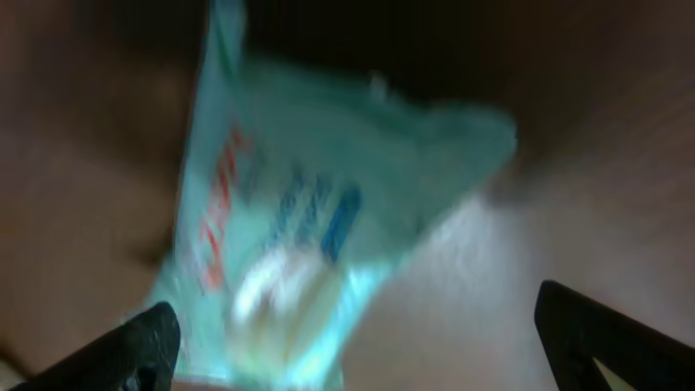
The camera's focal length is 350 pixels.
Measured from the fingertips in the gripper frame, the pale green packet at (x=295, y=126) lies 14 mm left, 46 mm up and 30 mm forward.
